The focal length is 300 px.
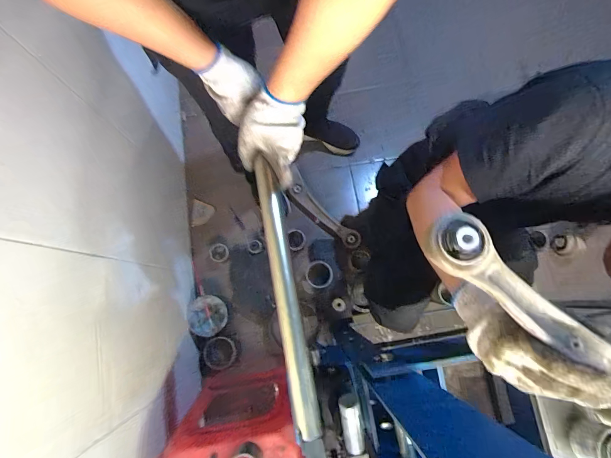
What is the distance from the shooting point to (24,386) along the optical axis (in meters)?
0.42

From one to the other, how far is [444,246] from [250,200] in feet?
2.96

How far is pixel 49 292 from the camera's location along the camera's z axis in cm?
48.4

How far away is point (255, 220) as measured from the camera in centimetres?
112.9

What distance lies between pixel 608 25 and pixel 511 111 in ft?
5.12

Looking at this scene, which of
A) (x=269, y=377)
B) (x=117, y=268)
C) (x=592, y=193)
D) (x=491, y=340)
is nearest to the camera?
(x=491, y=340)

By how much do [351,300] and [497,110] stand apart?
0.71 metres

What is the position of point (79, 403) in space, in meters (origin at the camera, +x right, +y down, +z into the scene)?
(-0.375, 0.289, 0.505)

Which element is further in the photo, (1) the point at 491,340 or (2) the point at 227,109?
(2) the point at 227,109

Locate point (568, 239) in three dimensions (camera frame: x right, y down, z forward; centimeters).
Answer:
(87.7, 3.4, 101.4)

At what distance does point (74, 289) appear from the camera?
538 mm

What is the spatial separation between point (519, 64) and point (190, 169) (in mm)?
1625

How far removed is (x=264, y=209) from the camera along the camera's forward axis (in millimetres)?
450

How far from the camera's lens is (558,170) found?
0.44m

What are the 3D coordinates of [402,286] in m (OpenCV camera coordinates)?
(0.242, 0.144, 0.764)

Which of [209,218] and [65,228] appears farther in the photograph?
[209,218]

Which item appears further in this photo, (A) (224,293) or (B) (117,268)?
(A) (224,293)

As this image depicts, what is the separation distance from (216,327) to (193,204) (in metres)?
0.42

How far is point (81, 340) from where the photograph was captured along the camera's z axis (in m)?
0.53

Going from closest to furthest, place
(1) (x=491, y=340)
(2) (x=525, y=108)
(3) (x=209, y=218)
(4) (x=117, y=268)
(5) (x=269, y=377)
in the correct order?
(1) (x=491, y=340), (2) (x=525, y=108), (4) (x=117, y=268), (5) (x=269, y=377), (3) (x=209, y=218)

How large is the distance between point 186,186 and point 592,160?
101.6cm

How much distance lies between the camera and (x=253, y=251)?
3.350ft

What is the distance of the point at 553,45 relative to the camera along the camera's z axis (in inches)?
57.30
